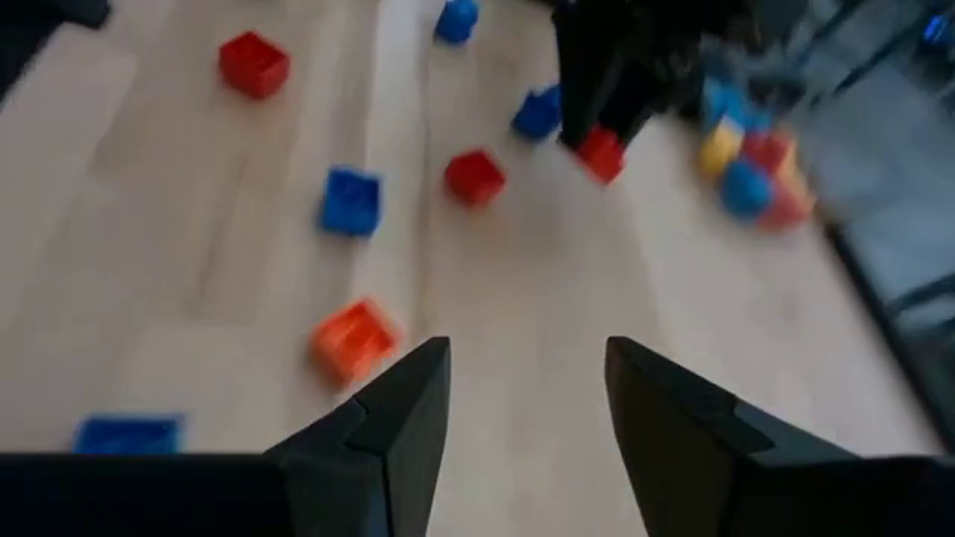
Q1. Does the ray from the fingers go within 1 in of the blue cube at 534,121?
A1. no

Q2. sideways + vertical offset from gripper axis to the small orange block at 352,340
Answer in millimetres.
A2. left 73, down 60

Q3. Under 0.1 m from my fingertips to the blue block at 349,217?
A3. no

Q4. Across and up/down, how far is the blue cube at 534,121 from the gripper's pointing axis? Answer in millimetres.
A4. right 36, up 30

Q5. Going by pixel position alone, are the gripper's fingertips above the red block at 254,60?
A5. no

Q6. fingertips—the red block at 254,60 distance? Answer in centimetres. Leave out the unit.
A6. 29.6

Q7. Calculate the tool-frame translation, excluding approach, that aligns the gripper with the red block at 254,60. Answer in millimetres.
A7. left 156, up 74

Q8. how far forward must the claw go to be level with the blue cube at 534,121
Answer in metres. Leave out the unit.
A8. 0.340

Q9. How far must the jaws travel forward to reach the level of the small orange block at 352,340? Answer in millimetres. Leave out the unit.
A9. 115

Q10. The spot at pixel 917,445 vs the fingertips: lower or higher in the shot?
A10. lower

